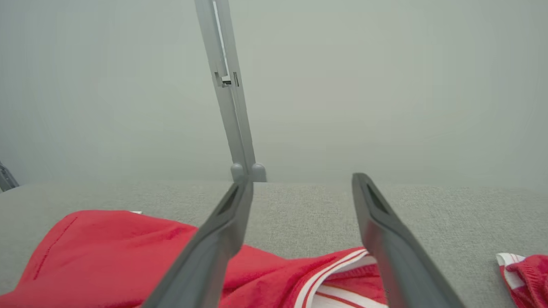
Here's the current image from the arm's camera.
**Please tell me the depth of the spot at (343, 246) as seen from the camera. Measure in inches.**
11 in

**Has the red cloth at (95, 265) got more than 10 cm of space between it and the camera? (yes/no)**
yes

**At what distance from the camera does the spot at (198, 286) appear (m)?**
0.06 m

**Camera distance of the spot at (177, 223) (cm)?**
31 cm

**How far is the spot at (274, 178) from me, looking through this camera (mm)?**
759 mm

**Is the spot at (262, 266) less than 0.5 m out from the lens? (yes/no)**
yes

